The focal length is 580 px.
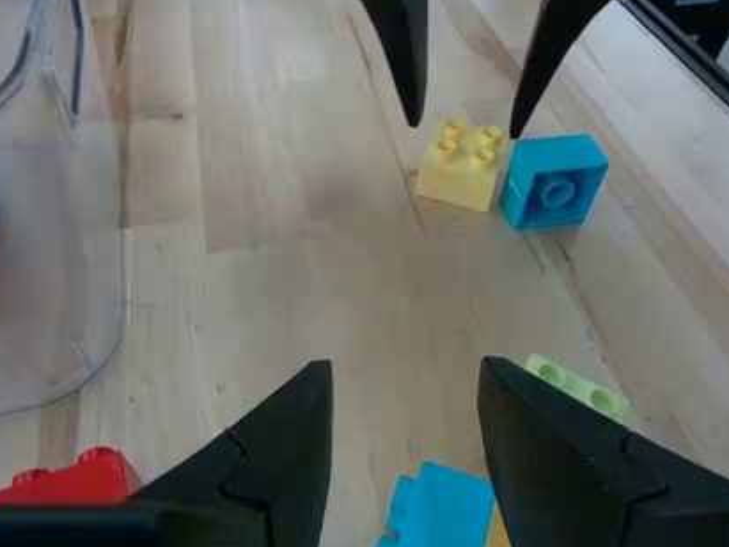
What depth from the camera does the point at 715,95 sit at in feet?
1.023

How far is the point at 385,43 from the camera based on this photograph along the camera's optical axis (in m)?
0.220

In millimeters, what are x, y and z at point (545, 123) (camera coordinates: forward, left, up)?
(289, -91, 75)

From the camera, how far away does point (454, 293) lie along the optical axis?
0.218 metres

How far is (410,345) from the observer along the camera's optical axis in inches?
7.97

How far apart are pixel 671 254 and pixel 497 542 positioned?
5.93 inches

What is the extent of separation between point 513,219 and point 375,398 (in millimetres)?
100

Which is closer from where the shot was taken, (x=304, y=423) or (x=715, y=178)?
(x=304, y=423)

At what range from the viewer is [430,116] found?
289 millimetres

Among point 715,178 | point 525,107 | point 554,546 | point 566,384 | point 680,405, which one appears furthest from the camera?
point 715,178

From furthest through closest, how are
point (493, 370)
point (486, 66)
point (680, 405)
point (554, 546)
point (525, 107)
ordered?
point (486, 66), point (525, 107), point (680, 405), point (493, 370), point (554, 546)

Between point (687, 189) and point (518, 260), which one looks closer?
point (518, 260)

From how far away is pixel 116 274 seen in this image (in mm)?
218

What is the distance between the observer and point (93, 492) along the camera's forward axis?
0.447ft

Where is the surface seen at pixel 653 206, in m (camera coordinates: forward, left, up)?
(0.253, -0.127, 0.029)

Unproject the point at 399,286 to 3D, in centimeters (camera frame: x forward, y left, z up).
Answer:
(21.9, -1.3, -0.5)

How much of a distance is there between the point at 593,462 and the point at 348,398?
12.9 cm

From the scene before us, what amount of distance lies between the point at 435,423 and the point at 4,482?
0.131 m

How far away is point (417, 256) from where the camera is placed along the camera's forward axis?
0.229m

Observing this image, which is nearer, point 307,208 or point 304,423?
point 304,423

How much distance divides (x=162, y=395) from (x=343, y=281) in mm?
76

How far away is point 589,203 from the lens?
236mm
